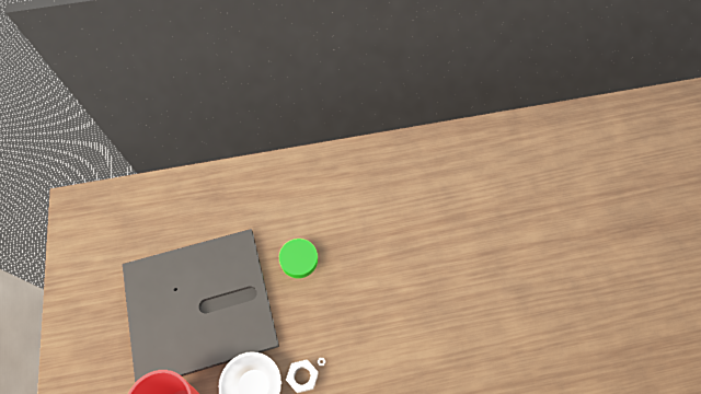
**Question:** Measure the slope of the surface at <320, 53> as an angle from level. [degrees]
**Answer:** 90

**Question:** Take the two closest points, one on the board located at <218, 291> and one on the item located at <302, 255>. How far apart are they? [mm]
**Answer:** 31

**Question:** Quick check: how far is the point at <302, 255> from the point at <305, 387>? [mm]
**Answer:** 193

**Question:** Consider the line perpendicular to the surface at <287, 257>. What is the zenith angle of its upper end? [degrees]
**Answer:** 0

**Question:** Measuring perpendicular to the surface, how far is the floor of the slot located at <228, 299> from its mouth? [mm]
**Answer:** 10

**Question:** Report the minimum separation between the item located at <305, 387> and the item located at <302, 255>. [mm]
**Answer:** 126

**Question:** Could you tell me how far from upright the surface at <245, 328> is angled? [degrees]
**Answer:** 90

